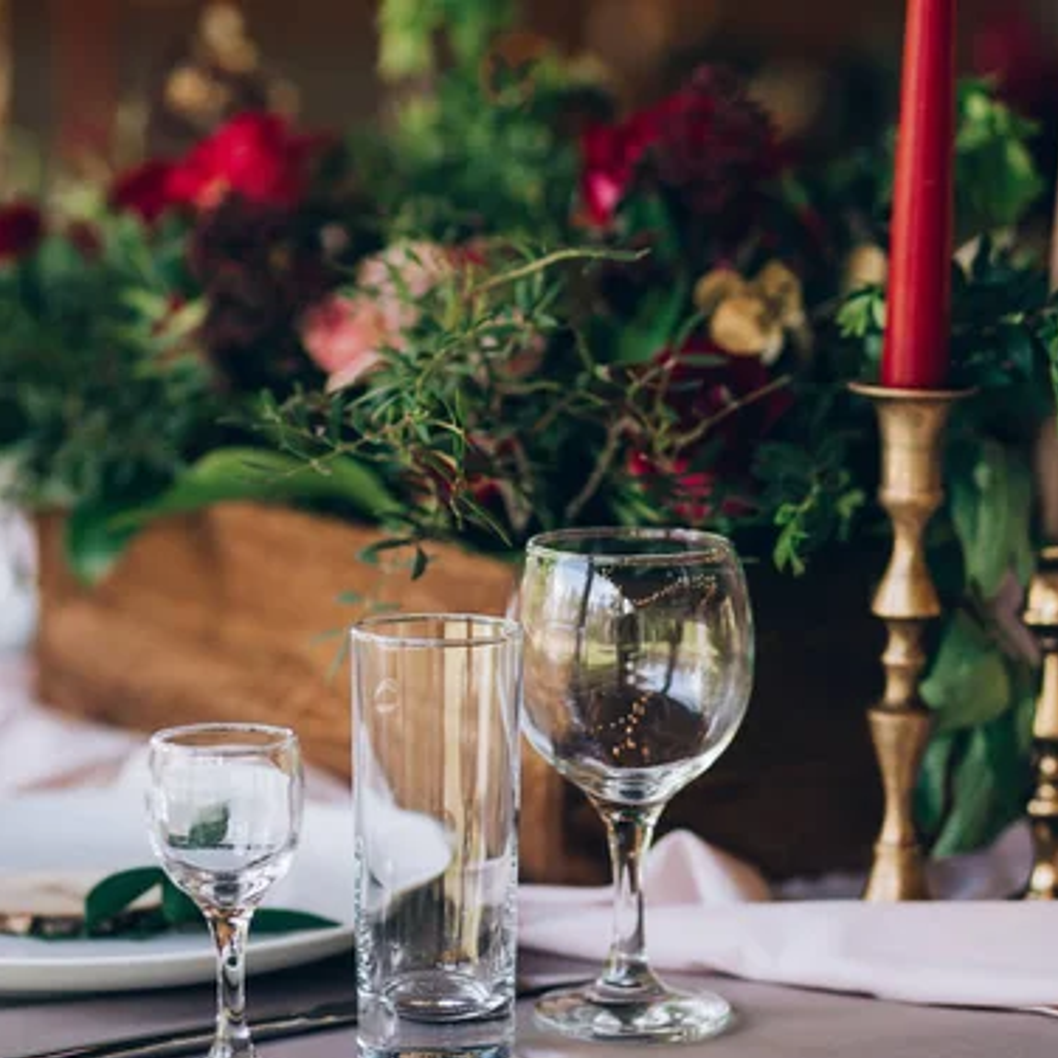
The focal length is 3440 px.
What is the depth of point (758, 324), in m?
1.347
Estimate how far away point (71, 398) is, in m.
1.682
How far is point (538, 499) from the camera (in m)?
1.368
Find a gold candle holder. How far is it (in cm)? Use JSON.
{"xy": [904, 623], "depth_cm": 127.7}
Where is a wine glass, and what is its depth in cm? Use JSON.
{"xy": [631, 727], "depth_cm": 115.6}
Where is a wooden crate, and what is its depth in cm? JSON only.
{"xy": [288, 631], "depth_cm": 153.5}
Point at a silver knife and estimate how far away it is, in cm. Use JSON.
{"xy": [195, 1042], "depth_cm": 116.0}
